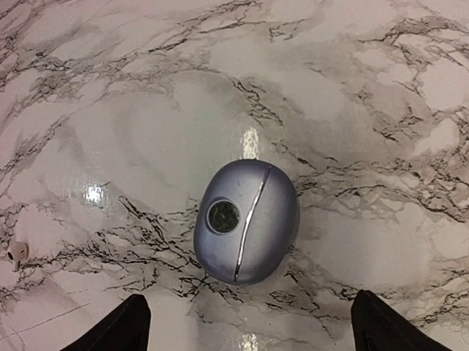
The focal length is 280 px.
Moving forward 30 millimetres along where it's aimed, does the hand stay short of the white stemmed earbud? (Y/N)
Y
What's the lateral misalignment of the white stemmed earbud relative to the jaws?
Left 194 millimetres
